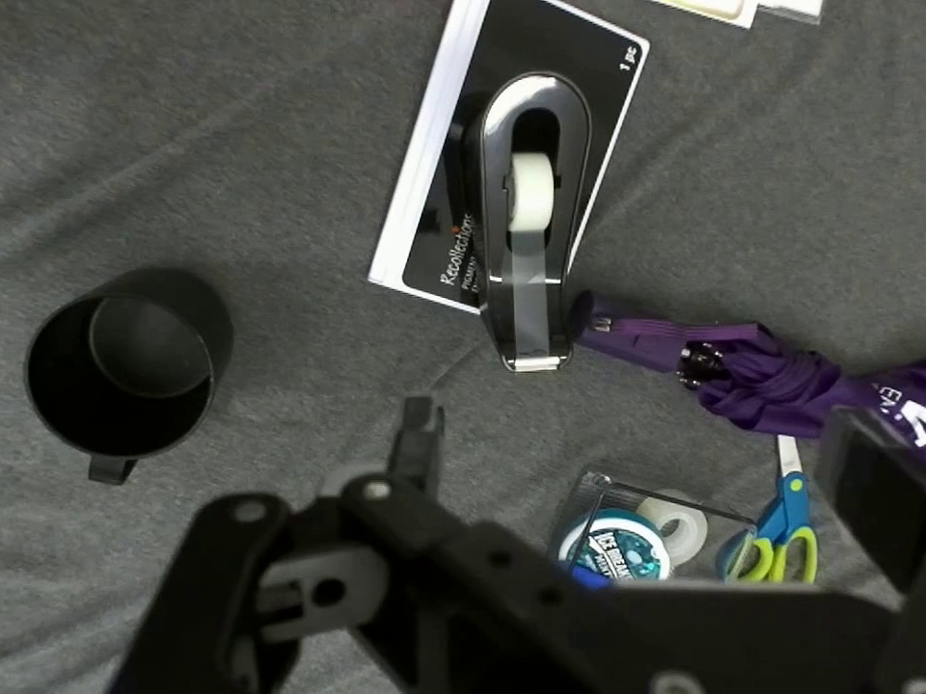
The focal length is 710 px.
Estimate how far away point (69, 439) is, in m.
0.338
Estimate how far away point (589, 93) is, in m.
0.440
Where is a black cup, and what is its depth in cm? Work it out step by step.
Pixel: (131, 350)
Opposite edges: (48, 426), (222, 302)
Span in the image = √((222 - 48)² + (426 - 302)²) = 214 px
True span ≈ 11.2 cm
Distance from the camera = focal length × true span / span in the image = 710 × 11.2 / 214 = 37.2 cm
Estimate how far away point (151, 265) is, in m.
0.422
